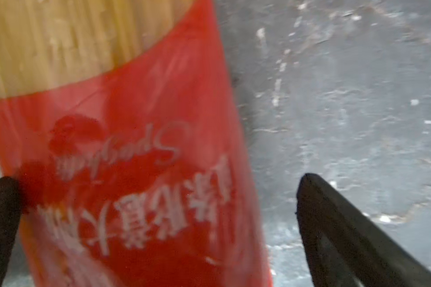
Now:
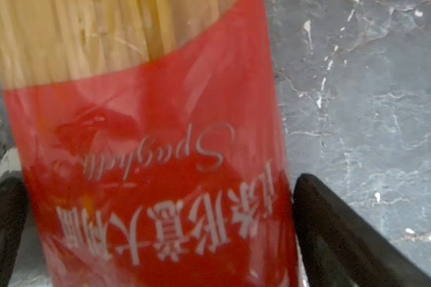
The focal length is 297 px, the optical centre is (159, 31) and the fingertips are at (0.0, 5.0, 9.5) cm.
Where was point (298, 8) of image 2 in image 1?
[251, 17]
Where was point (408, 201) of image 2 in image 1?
[360, 186]
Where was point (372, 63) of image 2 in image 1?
[319, 63]
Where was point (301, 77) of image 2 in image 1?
[258, 79]
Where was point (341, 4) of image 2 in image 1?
[289, 12]
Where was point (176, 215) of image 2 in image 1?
[139, 206]
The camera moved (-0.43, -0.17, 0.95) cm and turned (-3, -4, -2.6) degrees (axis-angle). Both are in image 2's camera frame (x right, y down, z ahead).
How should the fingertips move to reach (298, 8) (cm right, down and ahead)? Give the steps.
Same point in image 1: (251, 17)
Lens distortion: small
With the camera's turn undone = (251, 17) rotated by (3, 4, 2.6) degrees = (276, 6)
Disparity in x = 276 - 298 = -22 px
Pixels from centre = 276 - 159 = 117 px
Depth = (focal length · move right - pixels from centre · move ahead) / disparity = (297 · (-0.43) - 117 · 0.95) / (-22) = (-127.71 - 111.15) / (-22) = -238.86 / (-22) = 10.9 cm
Right of the camera = (x - centre x) · depth / focal length = (298 - 159) · 10.9 / 297 = 5.1 cm
Down from the camera = (y - centre y) · depth / focal length = (8 - 31) · 10.9 / 297 = -0.8 cm
From the fingertips = (right, down, depth) - fingertips = (5.1, -0.8, 10.9) - (0.0, 5.0, 9.5) = (5.1, -5.8, 1.4) cm
Is that point where the fingertips would close? no
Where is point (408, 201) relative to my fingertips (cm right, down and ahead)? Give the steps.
Same point in image 1: (360, 186)
Lens distortion: small
With the camera's turn undone = (360, 186) rotated by (3, 4, 2.6) degrees = (378, 183)
Disparity in x = 378 - 408 = -30 px
Pixels from centre = 378 - 159 = 219 px
Depth = (focal length · move right - pixels from centre · move ahead) / disparity = (297 · (-0.43) - 219 · 0.95) / (-30) = (-127.71 - 208.05) / (-30) = -335.76 / (-30) = 11.2 cm
Right of the camera ≈ 9.4 cm
Down from the camera ≈ 6.0 cm
From the fingertips = (right, down, depth) - fingertips = (9.4, 6.0, 11.2) - (0.0, 5.0, 9.5) = (9.4, 1.0, 1.7) cm
Is that point where the fingertips would close? no
